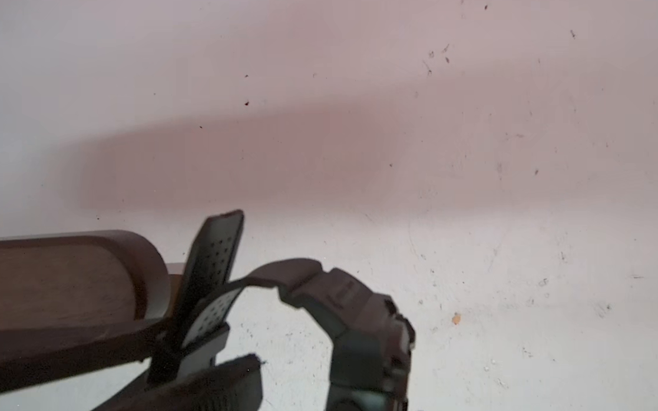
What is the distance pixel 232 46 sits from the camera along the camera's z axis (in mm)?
400

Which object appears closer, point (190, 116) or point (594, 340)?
point (594, 340)

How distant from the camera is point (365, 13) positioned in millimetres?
369

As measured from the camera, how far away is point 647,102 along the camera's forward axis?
27.9 centimetres

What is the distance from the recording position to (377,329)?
0.100 metres

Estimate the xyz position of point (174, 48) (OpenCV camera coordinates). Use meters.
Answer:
(-0.153, -0.146, 0.418)

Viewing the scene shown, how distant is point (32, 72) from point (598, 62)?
1.829 ft

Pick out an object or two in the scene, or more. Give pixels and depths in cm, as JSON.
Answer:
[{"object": "watch case", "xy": [364, 358], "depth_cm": 9.5}]

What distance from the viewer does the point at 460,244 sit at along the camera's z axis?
288mm

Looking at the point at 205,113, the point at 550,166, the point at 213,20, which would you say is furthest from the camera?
the point at 213,20

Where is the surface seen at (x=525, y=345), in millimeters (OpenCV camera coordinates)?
(135, 90, 257)

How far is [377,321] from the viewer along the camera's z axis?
104 mm

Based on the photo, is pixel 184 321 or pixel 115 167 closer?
pixel 184 321

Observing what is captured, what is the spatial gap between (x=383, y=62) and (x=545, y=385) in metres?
0.268

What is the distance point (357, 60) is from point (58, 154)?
12.18 inches

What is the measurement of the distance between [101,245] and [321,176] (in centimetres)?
18.8

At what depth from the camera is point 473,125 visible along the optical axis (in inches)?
12.26

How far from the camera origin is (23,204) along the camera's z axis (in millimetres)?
413
